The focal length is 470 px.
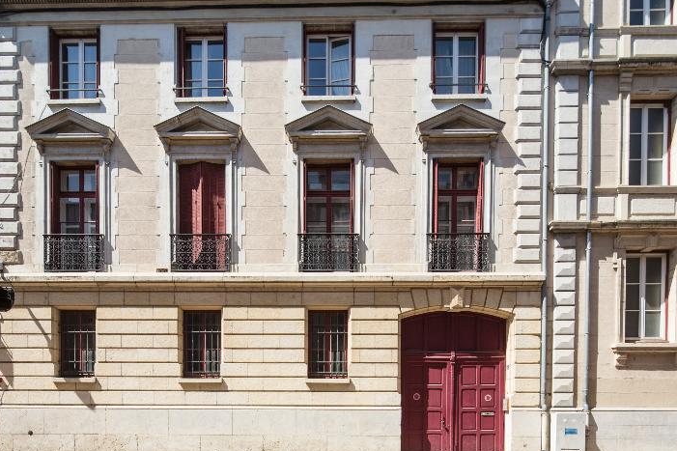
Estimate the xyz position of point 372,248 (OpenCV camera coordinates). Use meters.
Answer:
(0.76, 0.52, 10.68)

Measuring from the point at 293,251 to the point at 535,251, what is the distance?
544 centimetres

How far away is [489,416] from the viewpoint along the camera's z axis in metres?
10.9

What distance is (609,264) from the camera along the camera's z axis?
10.6m

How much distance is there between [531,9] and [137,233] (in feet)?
33.7

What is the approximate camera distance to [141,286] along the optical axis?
10.7 m

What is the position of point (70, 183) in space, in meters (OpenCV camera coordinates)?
(-6.33, -1.00, 11.13)

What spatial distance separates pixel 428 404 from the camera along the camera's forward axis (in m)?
10.9

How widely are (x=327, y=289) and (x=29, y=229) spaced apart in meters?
7.03

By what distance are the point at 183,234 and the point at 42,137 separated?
382 centimetres

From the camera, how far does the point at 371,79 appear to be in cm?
1076

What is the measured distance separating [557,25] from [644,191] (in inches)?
164

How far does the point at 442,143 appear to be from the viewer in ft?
35.0

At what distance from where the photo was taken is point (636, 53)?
10517 mm

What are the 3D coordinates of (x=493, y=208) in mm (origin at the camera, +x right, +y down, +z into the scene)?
(3494, -394, 10713)

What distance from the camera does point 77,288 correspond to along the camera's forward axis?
1069cm

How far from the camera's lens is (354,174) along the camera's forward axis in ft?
35.3

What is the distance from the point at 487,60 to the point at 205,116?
21.4 feet
